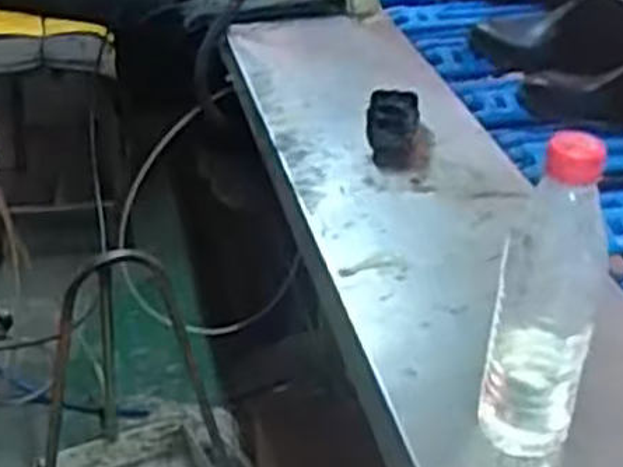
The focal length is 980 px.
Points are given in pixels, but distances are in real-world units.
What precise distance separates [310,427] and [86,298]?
0.606 m

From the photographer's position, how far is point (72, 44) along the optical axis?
6.934 ft

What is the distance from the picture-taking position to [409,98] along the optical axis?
1.180 metres

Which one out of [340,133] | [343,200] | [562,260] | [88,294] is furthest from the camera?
[88,294]

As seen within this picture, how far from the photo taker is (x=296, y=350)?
1.980m

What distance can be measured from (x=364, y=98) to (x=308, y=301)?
2.630ft

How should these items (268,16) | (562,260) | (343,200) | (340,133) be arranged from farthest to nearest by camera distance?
(268,16), (340,133), (343,200), (562,260)

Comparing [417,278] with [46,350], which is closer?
[417,278]

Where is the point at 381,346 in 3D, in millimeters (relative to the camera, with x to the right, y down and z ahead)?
(57, 92, 817)

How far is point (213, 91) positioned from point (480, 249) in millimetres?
665

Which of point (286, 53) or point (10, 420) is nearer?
point (286, 53)

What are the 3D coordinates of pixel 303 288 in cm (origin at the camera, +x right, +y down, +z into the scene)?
(-1.7, 10.7, 190.6)

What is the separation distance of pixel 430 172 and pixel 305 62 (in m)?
0.328

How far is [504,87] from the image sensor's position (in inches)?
51.76

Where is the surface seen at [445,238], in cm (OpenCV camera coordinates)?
(12.8, 0.4, 96.0)

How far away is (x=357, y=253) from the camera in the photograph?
0.927 m

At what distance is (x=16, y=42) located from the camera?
2.104m

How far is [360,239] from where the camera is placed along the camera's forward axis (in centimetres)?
94.9

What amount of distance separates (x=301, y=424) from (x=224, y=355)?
216mm

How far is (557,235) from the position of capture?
62.2 centimetres

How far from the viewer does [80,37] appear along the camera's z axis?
6.896 ft

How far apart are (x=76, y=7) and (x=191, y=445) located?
1057mm
